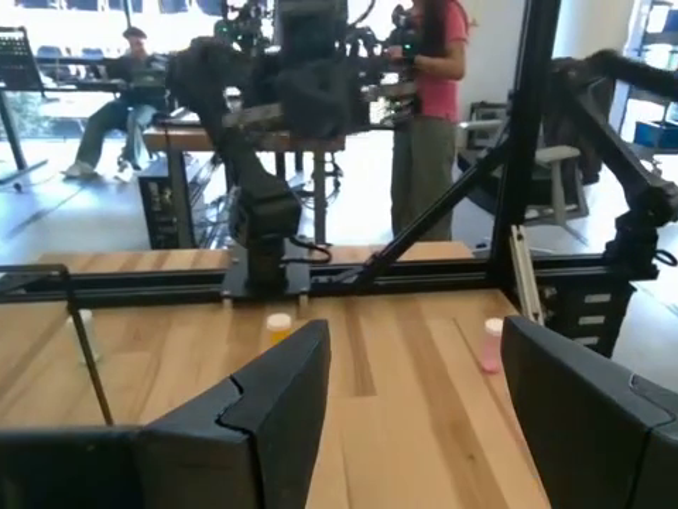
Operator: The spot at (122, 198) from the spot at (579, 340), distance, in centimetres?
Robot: 349.8 centimetres
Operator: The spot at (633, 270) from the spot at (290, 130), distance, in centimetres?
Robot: 64.4 centimetres
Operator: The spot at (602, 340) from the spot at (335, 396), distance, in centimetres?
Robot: 53.6 centimetres
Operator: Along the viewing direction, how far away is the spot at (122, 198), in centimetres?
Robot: 355.0 centimetres
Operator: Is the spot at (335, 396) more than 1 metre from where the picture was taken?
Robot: no
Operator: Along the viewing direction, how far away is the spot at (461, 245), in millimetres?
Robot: 861 millimetres
